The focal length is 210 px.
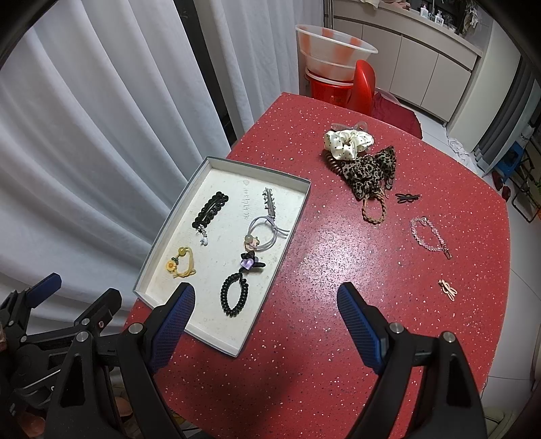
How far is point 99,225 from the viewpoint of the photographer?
0.359 meters

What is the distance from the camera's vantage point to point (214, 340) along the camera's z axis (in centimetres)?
27.7

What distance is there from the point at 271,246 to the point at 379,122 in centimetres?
42.5

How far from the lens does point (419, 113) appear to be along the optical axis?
46.74 inches

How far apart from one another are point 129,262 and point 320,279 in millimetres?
572

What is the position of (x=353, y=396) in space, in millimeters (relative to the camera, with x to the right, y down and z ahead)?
(138, 258, 223)

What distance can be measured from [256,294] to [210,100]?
508 millimetres

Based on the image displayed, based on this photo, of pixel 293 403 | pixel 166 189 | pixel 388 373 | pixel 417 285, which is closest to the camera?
pixel 388 373

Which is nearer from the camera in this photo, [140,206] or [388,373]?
[388,373]

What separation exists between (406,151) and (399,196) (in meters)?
0.147

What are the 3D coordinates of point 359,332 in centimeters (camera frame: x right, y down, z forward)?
(4.5, 4.9, 8.4)

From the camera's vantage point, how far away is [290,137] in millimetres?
424

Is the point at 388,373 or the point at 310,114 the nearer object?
the point at 388,373

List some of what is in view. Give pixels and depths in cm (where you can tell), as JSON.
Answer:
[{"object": "small black clip", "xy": [407, 198], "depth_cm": 33.1}, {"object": "shallow grey tray", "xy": [302, 198]}, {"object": "red table", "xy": [321, 338], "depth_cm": 27.0}, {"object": "leopard scrunchie", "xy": [369, 172], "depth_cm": 32.7}, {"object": "lilac tie", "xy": [265, 233]}, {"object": "white scrunchie", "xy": [348, 143], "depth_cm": 35.4}]

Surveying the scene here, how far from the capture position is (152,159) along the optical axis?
420mm

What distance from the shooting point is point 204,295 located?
0.313m

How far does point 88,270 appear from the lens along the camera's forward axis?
1.269ft

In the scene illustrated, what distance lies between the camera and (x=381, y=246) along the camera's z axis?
1.018 feet
